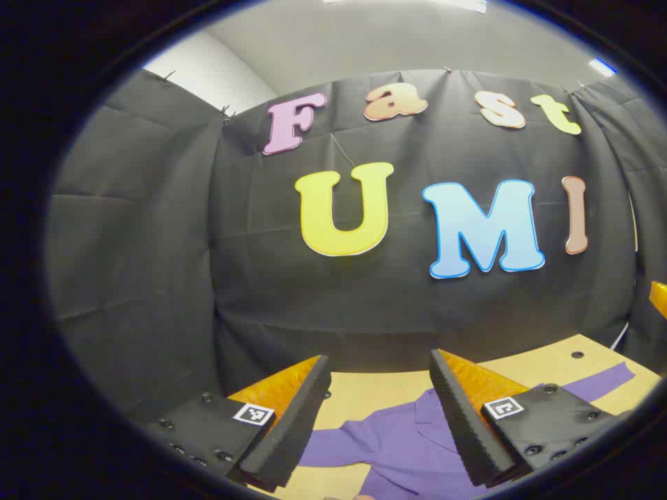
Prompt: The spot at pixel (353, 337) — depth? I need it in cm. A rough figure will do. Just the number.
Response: 71

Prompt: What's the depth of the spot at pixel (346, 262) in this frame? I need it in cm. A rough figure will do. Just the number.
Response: 75

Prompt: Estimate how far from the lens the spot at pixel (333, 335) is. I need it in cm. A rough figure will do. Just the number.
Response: 74

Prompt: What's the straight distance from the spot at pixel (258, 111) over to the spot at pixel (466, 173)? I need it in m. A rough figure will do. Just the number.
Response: 1.19

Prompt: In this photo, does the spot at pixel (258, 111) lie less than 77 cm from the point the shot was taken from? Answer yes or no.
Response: No

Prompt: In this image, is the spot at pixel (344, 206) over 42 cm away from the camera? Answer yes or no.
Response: Yes

